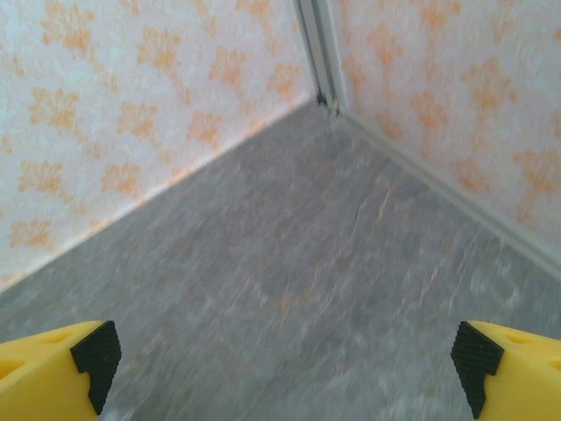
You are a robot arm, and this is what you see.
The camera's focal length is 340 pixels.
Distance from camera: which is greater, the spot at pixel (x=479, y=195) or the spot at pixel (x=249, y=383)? The spot at pixel (x=479, y=195)
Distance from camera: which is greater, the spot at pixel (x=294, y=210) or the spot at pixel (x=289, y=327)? The spot at pixel (x=294, y=210)
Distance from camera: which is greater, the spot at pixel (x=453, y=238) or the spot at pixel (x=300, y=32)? The spot at pixel (x=300, y=32)
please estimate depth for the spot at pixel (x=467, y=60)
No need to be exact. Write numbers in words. Twelve inches
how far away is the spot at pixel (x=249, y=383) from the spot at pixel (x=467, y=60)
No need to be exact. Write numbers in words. Fourteen inches
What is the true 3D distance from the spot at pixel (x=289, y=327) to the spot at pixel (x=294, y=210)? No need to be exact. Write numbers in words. Six inches
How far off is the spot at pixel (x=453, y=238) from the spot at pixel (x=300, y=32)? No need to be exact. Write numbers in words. Fourteen inches
